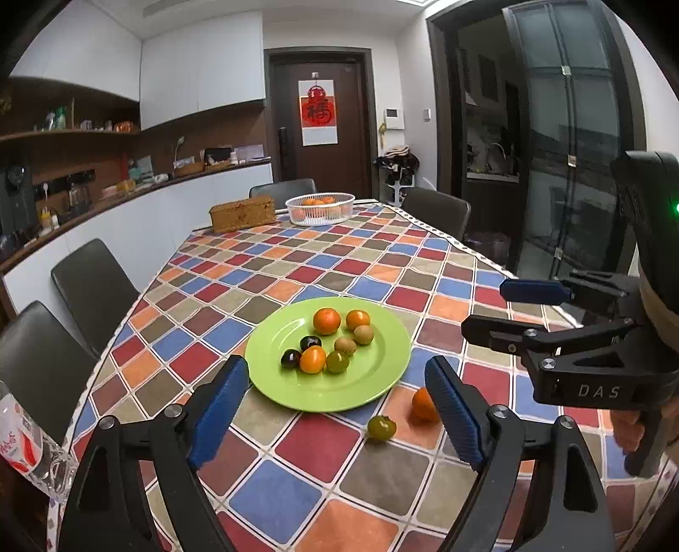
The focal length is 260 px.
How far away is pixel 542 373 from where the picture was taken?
0.252 ft

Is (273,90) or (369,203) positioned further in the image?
(273,90)

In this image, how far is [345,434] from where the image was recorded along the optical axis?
24.1cm

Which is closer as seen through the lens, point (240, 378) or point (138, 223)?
point (240, 378)

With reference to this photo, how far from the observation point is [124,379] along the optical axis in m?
0.296

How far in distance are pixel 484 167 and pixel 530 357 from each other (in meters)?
3.088

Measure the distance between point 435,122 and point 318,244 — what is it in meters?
1.690

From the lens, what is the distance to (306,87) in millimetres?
1888

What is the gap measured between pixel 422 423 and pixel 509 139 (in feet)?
11.220

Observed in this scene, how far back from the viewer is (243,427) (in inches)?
9.77

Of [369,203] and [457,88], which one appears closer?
[369,203]

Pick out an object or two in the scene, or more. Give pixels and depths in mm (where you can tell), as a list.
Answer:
- wicker box [242,213]: 917 mm
- green plate [374,382]: 283 mm
- orange [423,404]: 234 mm
- white basket [321,208]: 854 mm
- green tomato [380,427]: 223 mm
- plastic water bottle [25,445]

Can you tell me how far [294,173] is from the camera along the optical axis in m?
2.267

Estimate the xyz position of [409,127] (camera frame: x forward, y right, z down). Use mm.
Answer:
(1999, 664, -1476)

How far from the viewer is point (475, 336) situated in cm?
13.8

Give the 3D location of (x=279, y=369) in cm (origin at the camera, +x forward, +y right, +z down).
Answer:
(31.7, -7.4, 10.3)

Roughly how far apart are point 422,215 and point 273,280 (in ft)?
1.961

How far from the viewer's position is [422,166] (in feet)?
6.558
